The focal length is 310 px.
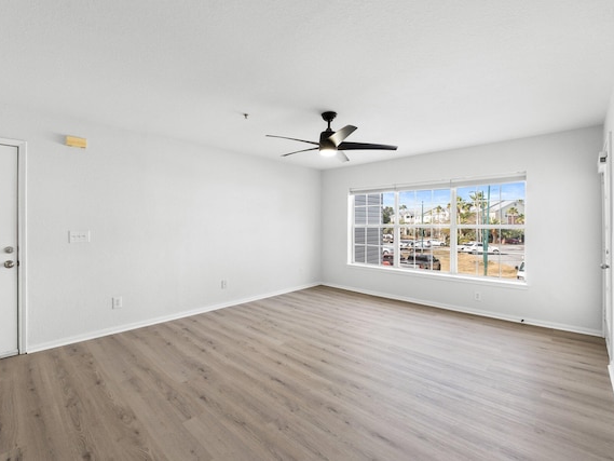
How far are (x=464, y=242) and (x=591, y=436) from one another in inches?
127

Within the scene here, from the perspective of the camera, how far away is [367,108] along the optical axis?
3184 mm

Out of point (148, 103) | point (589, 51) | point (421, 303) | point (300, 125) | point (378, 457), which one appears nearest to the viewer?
point (378, 457)

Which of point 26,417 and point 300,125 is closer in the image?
point 26,417

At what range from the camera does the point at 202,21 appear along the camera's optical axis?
1.81 m

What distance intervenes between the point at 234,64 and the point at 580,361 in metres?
4.12

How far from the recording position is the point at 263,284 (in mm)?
5507

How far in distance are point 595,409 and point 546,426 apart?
1.69 feet

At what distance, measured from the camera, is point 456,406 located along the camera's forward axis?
2.31 m

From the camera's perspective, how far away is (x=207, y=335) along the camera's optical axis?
144 inches

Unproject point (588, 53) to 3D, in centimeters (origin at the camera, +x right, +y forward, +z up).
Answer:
(194, 222, 122)

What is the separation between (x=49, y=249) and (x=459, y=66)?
429 centimetres

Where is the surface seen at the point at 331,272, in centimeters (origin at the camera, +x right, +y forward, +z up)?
(51, 651, -88)

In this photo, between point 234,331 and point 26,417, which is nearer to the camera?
point 26,417

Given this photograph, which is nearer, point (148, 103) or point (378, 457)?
point (378, 457)

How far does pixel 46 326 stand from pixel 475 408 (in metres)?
4.14

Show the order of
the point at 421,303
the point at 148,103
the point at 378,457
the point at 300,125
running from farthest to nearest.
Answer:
the point at 421,303
the point at 300,125
the point at 148,103
the point at 378,457

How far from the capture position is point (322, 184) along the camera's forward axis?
664 centimetres

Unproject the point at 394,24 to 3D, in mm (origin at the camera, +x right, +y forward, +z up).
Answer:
(519, 1875, 1235)

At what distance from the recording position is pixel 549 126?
381cm

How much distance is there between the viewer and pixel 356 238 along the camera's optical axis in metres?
6.30

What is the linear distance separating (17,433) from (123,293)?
2023mm

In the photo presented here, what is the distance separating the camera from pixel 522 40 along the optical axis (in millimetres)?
2055
